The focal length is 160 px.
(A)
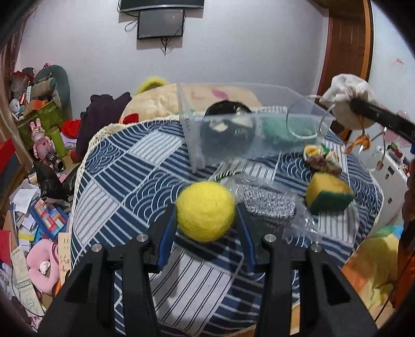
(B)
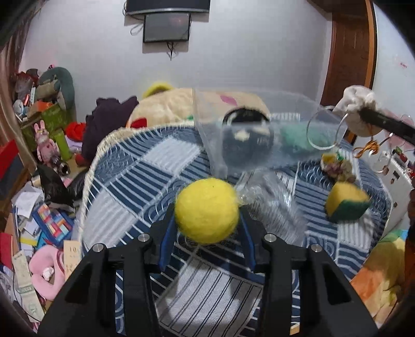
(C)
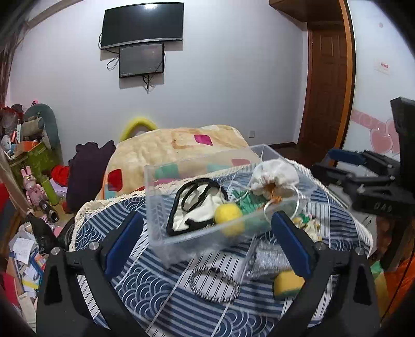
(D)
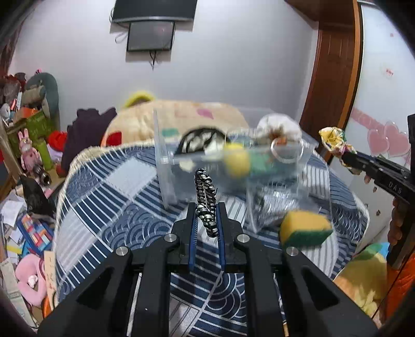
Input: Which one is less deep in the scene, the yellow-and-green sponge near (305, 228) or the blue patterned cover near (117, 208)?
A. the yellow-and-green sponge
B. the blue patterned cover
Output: A
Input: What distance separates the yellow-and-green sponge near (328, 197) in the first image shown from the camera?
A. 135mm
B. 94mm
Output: A
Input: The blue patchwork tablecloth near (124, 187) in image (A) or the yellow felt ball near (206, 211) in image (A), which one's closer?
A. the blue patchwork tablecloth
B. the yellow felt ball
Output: B
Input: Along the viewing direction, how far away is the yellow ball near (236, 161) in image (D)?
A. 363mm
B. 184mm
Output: B
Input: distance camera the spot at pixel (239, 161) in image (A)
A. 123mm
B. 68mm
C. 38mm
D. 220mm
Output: D
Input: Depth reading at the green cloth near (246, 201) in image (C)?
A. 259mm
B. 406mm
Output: A
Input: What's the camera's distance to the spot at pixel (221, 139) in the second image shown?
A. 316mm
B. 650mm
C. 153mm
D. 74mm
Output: C
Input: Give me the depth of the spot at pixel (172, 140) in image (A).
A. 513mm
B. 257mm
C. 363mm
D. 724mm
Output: B
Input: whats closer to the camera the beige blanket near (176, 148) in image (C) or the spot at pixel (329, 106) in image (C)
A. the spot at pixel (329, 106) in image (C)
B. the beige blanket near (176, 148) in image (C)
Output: B
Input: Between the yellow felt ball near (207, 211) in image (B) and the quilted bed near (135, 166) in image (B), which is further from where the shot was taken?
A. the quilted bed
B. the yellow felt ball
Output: A
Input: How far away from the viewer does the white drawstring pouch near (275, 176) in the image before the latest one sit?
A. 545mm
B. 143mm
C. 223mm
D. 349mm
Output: C
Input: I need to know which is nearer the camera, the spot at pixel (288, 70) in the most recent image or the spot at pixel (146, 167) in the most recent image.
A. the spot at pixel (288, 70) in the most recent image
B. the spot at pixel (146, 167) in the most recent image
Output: B
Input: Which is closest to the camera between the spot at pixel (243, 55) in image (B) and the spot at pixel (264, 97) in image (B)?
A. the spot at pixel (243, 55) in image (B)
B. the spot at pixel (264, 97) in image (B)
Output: B
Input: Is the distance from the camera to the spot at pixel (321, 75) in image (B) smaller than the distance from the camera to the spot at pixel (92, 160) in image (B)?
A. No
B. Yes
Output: A
